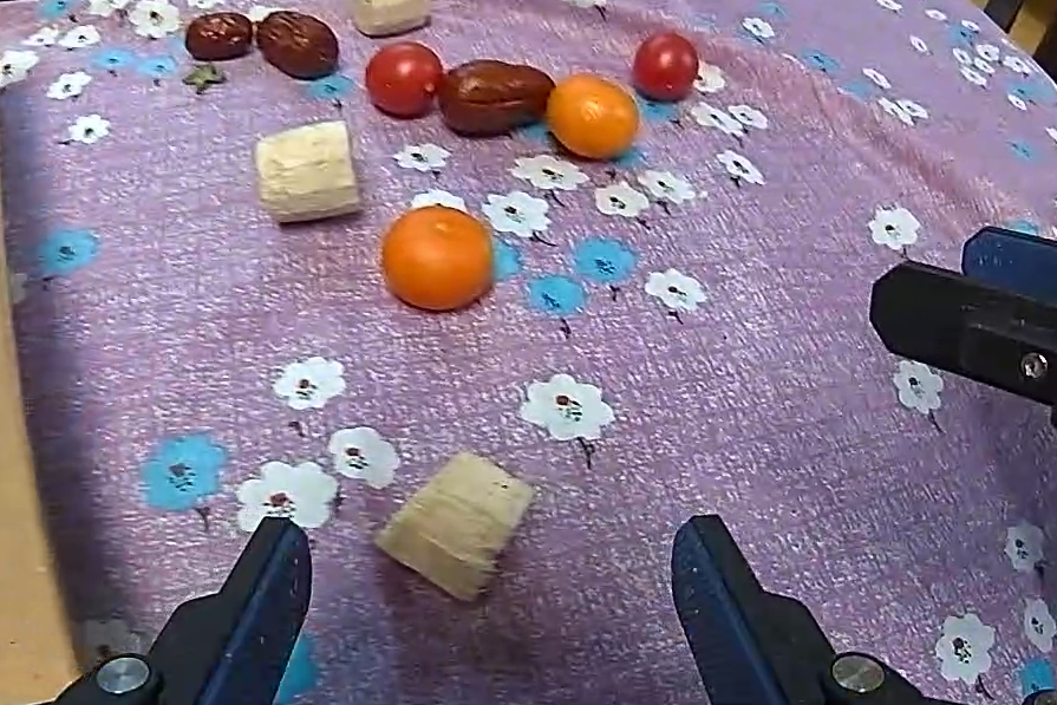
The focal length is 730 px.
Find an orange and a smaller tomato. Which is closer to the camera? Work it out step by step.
Orange: pixel (437, 252), depth ≈ 21.0 cm
Smaller tomato: pixel (404, 76), depth ≈ 26.8 cm
Depths: 21.0 < 26.8
Answer: orange
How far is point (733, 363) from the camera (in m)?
0.226
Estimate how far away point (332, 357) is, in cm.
20.8
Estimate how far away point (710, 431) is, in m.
0.210
